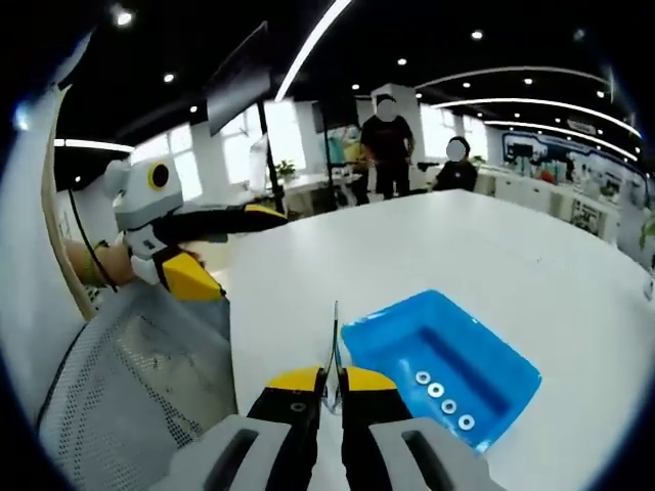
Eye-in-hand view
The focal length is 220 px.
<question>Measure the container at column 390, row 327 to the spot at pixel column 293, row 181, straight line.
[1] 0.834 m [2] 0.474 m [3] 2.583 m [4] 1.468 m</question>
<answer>3</answer>
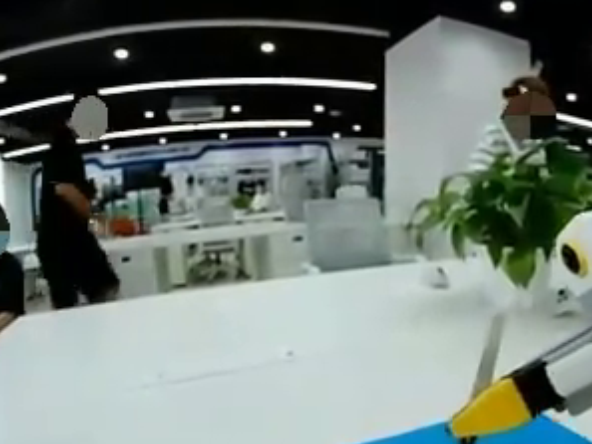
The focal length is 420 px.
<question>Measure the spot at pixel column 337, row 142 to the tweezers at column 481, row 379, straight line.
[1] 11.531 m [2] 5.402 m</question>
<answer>2</answer>
